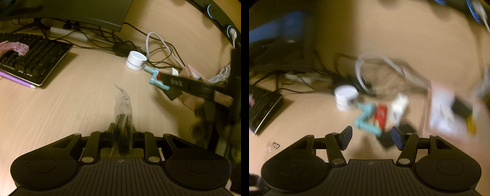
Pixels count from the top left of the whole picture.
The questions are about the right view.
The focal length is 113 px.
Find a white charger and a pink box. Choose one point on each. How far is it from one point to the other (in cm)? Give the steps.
White charger: at (397, 107), depth ≈ 21.0 cm
Pink box: at (444, 109), depth ≈ 25.3 cm
Difference in the image plane ≈ 14.7 cm
Depth difference = 25.3 − 21.0 = 4.3 cm
Total distance = √(difference in the image plane² + depth difference²) = √(14.7² + 4.3²) = 15.3 cm
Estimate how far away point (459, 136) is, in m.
0.175
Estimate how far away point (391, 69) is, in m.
0.330
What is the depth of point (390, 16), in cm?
24.5
